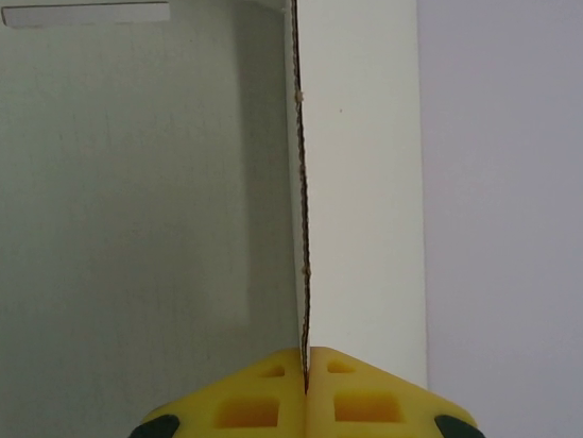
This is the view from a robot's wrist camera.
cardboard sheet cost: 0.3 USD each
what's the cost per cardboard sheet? Each cardboard sheet costs 0.3 USD.
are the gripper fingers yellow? Yes, they're yellow
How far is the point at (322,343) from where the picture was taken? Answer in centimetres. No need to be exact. 30
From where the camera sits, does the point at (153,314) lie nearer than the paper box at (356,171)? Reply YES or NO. YES
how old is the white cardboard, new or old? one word Unknown
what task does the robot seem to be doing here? Gripping the edge of a cardboard box or flap
